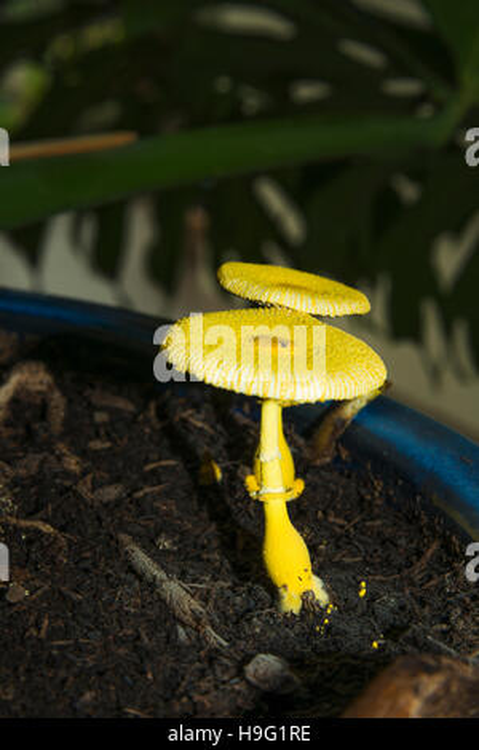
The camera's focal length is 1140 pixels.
- The mushroom stem at pixel (277, 517) — depth (centimeters)?
- 26.9 cm
- The yellow mushroom at pixel (277, 382) — depth (centimeters)?
- 23.5 cm
- Looking at the picture, what's the actual width of the yellow mushroom at pixel (277, 382) (centimeters)?
- 4.5 cm
- Length of the yellow mushroom at pixel (277, 382) (centimeters)?
- 6.4 cm
